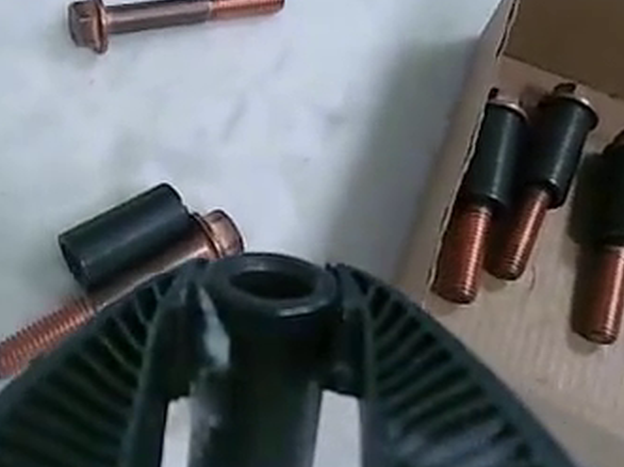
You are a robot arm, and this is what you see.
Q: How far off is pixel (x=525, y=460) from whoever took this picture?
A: 3.6 in.
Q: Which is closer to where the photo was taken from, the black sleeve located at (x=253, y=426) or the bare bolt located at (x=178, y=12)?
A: The black sleeve.
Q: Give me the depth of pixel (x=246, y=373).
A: 4.7 in.
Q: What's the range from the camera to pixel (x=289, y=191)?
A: 10.5 in.
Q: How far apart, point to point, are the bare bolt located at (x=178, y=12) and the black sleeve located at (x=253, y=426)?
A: 7.3 in.
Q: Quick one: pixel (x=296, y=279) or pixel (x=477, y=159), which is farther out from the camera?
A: Pixel (x=477, y=159).
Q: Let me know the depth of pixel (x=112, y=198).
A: 10.0 in.
